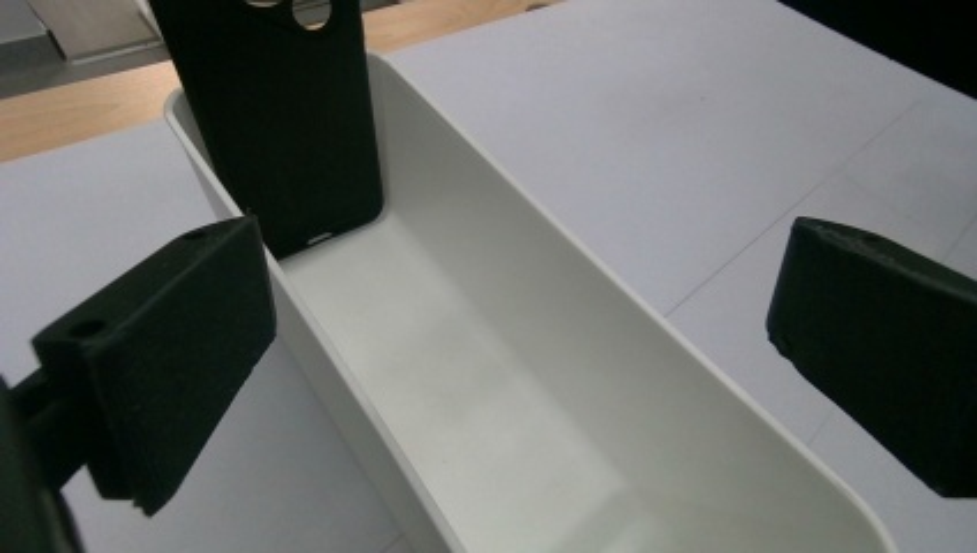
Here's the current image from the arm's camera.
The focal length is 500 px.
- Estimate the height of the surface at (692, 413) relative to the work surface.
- 7.2 centimetres
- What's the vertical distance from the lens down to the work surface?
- 22.3 centimetres
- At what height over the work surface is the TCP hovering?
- 14.1 centimetres
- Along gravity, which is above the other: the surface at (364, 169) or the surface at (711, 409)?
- the surface at (711, 409)
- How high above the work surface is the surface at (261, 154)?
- 6.3 centimetres
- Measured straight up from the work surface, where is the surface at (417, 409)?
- 0.0 centimetres
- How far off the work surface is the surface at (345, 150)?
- 5.2 centimetres
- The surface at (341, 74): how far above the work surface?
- 8.9 centimetres
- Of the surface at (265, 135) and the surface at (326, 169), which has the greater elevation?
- the surface at (265, 135)
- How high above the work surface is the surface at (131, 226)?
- 0.0 centimetres
